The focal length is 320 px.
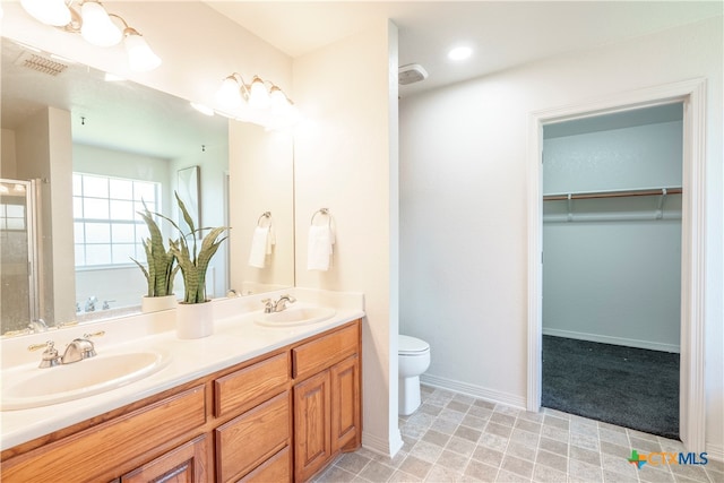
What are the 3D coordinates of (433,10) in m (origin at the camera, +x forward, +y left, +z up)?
(1.70, -0.38, 1.22)

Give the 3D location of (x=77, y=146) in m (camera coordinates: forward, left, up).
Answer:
(1.30, 1.14, 0.38)

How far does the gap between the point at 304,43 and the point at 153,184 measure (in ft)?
4.06

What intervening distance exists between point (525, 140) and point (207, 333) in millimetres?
2255

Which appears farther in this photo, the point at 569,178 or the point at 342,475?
the point at 569,178

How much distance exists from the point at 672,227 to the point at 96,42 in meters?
4.62

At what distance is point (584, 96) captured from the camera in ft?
6.73

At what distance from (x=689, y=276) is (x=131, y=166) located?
114 inches

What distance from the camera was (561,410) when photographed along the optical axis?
2.22 metres

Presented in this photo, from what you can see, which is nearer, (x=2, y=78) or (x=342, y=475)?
(x=2, y=78)

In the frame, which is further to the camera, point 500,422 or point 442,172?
point 442,172

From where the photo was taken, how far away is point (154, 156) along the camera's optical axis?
5.08 ft

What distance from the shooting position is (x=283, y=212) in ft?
6.98

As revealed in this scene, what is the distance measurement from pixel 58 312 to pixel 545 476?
2.30 metres

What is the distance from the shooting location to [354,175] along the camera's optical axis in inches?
74.4

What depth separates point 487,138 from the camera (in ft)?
7.72

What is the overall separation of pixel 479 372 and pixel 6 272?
104 inches

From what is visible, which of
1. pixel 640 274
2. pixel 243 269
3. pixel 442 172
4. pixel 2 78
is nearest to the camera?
pixel 2 78

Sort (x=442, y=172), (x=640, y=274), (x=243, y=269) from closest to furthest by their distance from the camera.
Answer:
(x=243, y=269), (x=442, y=172), (x=640, y=274)

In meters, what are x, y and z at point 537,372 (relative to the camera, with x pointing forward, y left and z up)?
(2.21, -1.20, -0.90)

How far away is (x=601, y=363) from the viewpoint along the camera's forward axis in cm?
300

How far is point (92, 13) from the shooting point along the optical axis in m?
1.19

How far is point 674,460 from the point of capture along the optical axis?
1725mm
